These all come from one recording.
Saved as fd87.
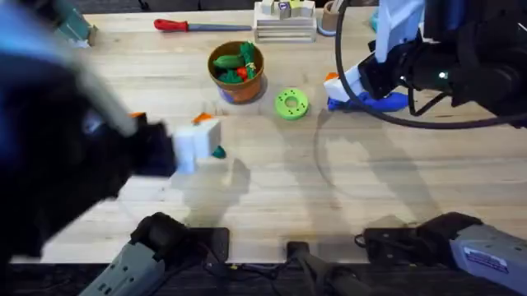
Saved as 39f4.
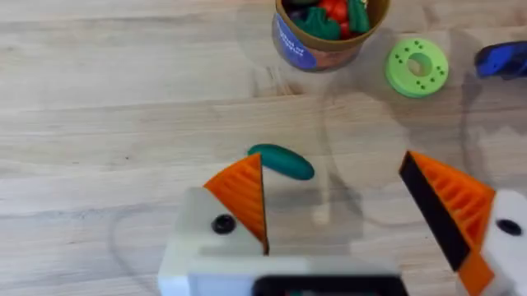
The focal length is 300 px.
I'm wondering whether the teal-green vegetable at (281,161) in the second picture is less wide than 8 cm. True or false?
True.
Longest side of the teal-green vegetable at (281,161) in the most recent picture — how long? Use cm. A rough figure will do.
That's around 9 cm.
